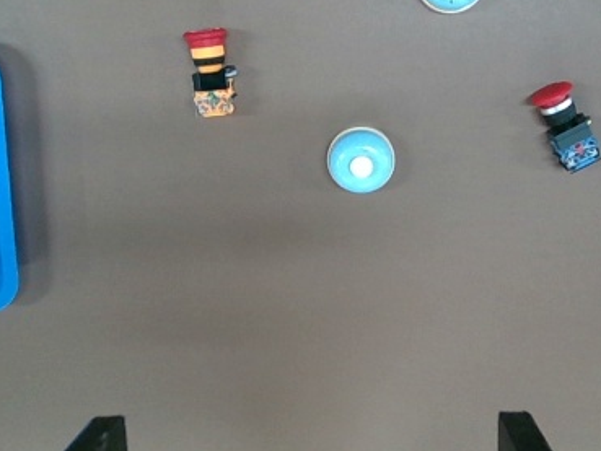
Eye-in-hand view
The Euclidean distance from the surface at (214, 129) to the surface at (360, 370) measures 29 cm.
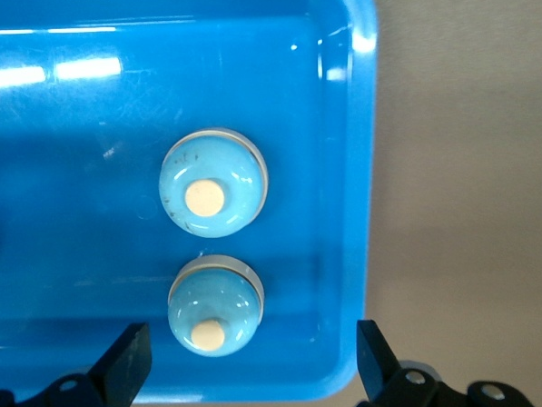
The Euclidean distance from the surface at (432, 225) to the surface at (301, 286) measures 10 cm.
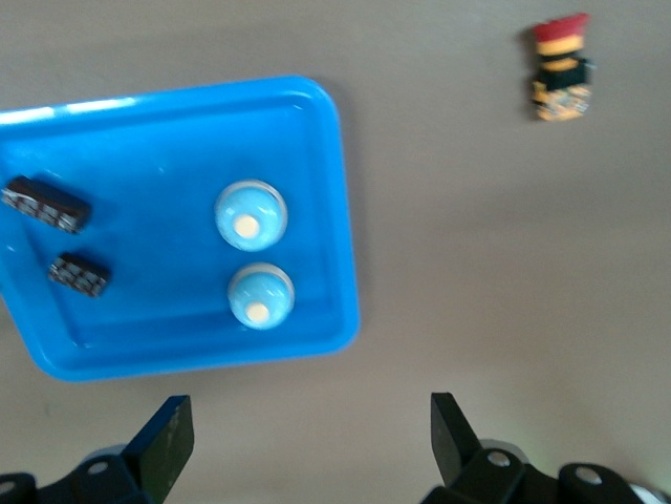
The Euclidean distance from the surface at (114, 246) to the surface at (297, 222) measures 18 cm.
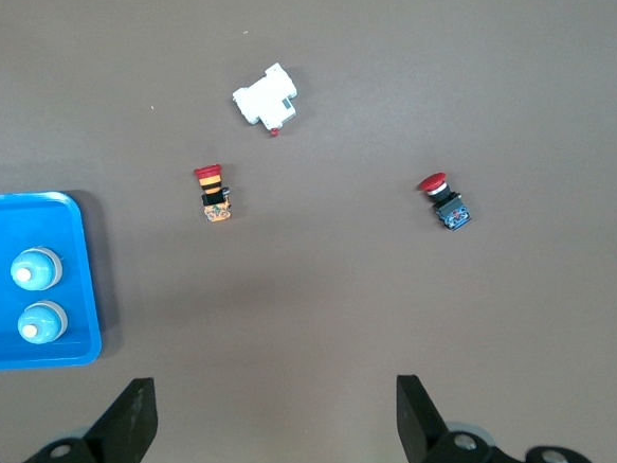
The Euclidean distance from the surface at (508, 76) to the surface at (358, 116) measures 21 cm.
